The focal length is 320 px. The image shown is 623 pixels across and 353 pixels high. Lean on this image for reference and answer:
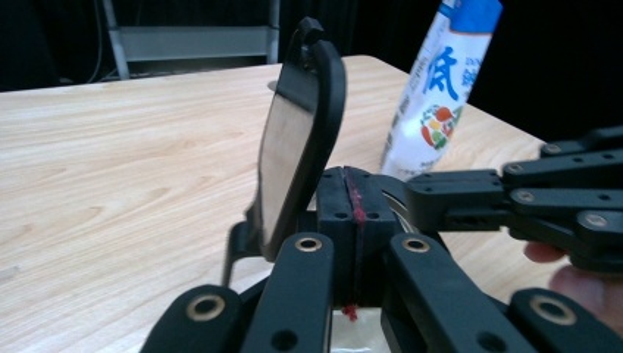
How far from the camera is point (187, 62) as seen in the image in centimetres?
157.4

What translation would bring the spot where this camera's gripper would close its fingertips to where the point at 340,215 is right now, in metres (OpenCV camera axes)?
(-0.002, 0.003, -0.029)

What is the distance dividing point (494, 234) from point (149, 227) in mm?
282

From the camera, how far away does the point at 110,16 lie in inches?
50.63

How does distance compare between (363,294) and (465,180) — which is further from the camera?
(465,180)

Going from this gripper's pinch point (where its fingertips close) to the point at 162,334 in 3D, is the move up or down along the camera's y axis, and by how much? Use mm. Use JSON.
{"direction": "down", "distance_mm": 18}

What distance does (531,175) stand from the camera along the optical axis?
0.133m

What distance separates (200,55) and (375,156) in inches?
58.41

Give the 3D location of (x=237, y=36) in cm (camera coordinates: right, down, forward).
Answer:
(-37.6, -70.9, 160.0)

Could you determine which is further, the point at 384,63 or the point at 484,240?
the point at 384,63

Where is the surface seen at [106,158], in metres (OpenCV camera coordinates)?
(-0.188, -0.017, 0.290)

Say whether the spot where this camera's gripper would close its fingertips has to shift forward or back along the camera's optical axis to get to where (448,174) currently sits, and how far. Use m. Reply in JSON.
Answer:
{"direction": "forward", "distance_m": 0.034}

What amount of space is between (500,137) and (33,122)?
0.542 metres

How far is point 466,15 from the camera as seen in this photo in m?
0.238

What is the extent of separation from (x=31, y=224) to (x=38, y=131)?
131mm

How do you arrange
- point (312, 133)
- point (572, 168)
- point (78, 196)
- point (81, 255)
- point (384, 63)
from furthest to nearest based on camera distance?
1. point (384, 63)
2. point (78, 196)
3. point (81, 255)
4. point (572, 168)
5. point (312, 133)

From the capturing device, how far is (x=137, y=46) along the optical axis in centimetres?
140.1

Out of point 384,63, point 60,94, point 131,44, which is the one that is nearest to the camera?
point 60,94

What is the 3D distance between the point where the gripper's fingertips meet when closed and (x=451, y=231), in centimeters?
6.1

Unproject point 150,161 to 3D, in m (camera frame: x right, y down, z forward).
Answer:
(-0.150, -0.015, 0.294)

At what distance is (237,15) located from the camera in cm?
158.9

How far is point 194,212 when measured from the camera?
0.252 m

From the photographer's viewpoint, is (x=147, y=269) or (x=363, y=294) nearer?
(x=363, y=294)

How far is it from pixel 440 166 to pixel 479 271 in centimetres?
13.7

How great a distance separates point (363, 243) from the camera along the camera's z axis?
8.0 cm

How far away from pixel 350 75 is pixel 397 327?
0.509 metres

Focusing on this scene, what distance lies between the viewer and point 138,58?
1426 millimetres
